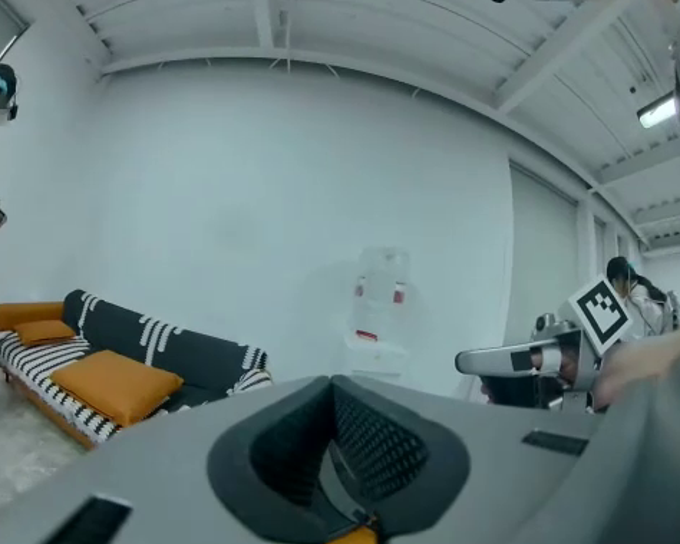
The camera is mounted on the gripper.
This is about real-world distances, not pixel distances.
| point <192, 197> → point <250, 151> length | 47 cm. |
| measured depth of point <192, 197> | 113 cm. |
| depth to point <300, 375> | 118 cm. |
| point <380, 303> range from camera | 99 cm. |
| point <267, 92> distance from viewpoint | 123 cm. |
